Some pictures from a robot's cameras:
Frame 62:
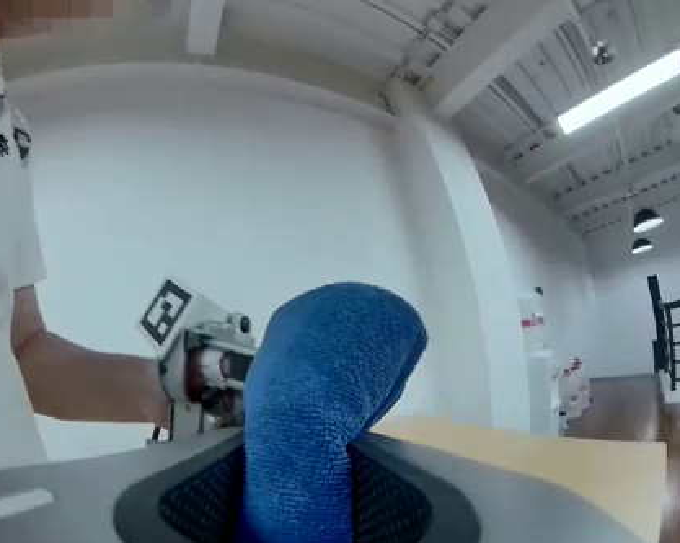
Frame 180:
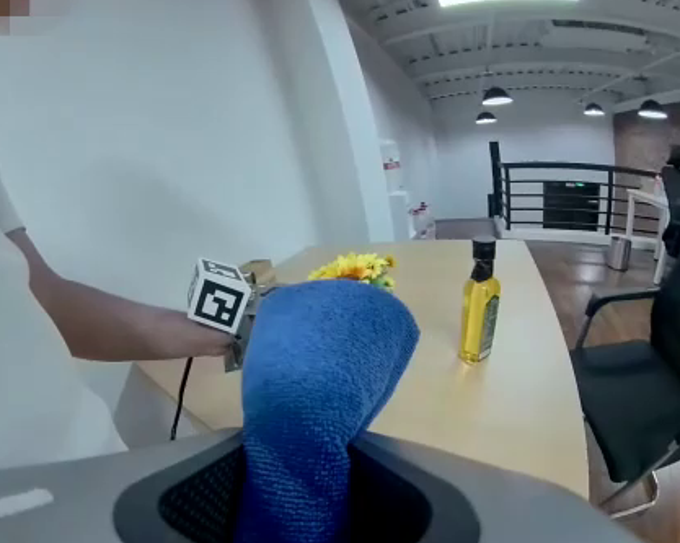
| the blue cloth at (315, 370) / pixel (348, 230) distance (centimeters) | 145.1 |
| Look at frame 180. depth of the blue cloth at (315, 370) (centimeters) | 8.7 |
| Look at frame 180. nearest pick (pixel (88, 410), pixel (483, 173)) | pixel (88, 410) |
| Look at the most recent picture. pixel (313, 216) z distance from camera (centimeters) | 141.9 |
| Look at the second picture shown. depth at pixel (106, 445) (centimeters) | 43.8 |
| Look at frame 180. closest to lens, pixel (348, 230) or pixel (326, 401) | pixel (326, 401) |
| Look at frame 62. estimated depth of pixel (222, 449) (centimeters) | 6.6 |
